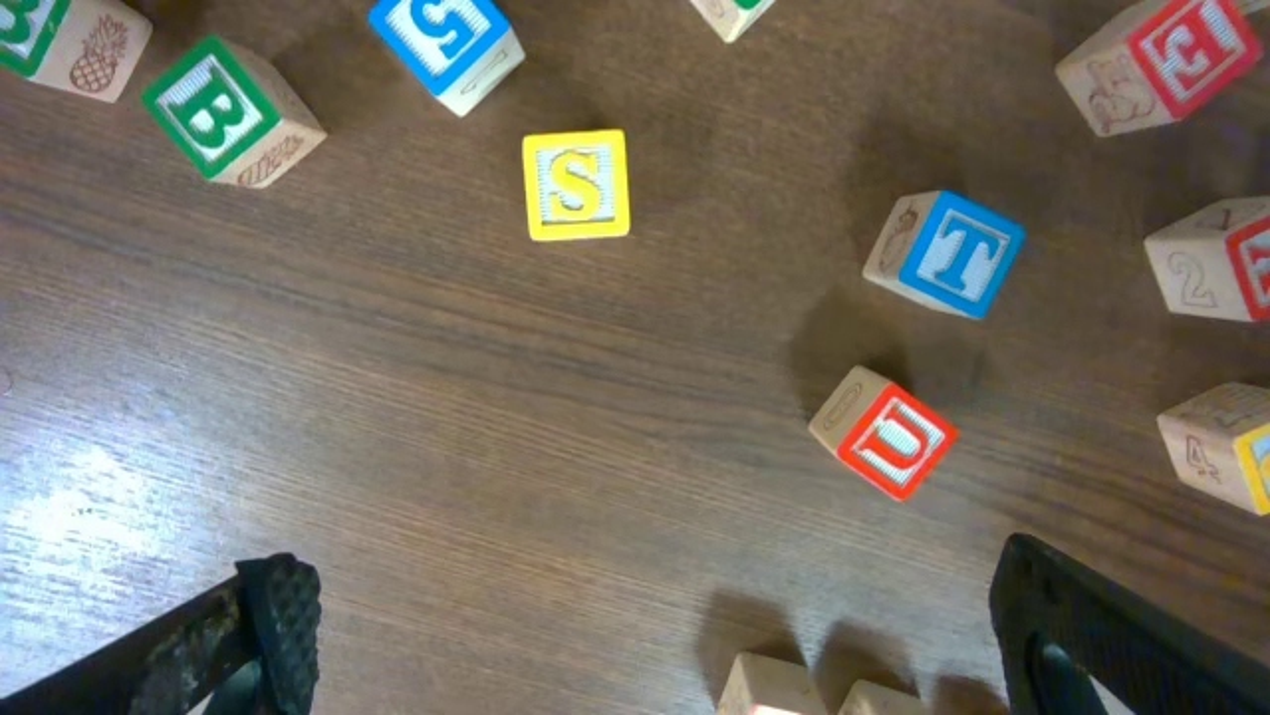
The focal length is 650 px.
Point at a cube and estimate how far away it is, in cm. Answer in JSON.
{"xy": [945, 249], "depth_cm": 19.5}
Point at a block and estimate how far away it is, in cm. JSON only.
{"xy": [227, 108], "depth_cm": 18.5}
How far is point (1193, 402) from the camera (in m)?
0.233
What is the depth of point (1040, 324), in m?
0.231
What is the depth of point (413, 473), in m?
0.238
